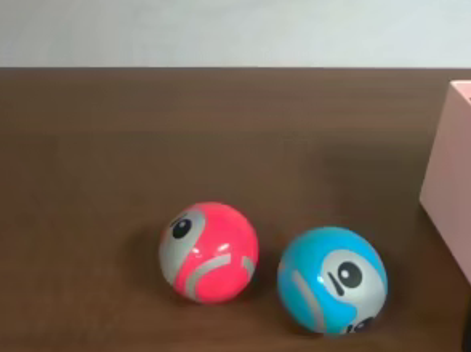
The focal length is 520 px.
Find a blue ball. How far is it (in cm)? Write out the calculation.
Location: (334, 279)
Edges: (279, 280), (386, 280)
Span in pixels = 386 - 279 = 107 px
Physical span ~ 5.6 cm
Distance = focal length * physical span / span in pixels = 520 * 5.6 / 107 = 27.2 cm
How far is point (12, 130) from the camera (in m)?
0.487
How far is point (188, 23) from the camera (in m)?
0.601
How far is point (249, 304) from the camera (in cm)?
31.2
